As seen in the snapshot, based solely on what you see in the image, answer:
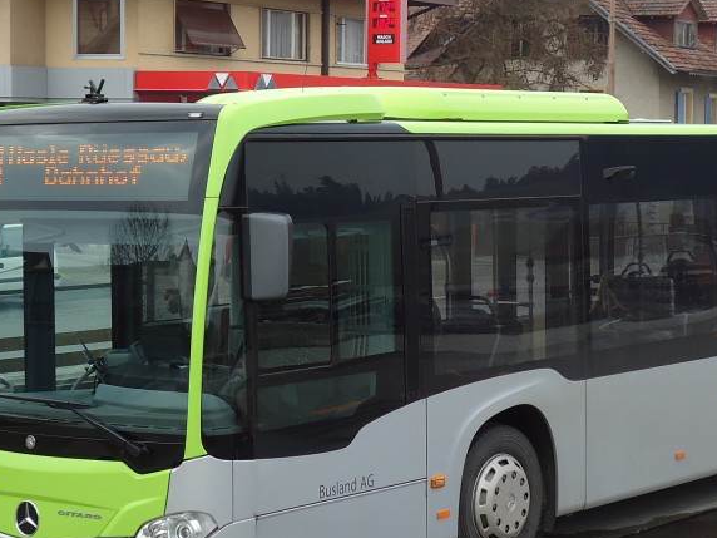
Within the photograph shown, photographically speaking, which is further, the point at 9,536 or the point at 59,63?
the point at 59,63

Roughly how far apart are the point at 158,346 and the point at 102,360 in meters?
0.42

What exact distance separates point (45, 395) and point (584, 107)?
4.16 m

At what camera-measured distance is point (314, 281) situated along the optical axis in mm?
7923

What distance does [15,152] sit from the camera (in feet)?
27.1

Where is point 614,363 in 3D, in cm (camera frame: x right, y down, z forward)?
(167, 61, 1003)

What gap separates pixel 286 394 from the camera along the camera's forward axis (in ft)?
25.4

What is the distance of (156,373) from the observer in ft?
25.1

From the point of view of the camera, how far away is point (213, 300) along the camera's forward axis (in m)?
7.48

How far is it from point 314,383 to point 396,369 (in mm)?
663

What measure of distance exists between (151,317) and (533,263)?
9.03 feet

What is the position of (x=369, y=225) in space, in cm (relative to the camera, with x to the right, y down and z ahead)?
(6, -24, 831)

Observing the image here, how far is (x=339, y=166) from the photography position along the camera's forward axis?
8.17 m

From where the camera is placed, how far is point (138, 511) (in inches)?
298

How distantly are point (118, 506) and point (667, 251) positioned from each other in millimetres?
4587

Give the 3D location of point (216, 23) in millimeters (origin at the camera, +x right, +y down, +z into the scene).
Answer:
(-3443, -5959, 37618)

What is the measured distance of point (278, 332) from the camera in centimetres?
770

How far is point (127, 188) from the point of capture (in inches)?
307

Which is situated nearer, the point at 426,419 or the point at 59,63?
the point at 426,419

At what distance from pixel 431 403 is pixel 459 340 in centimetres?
43

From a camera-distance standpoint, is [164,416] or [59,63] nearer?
[164,416]
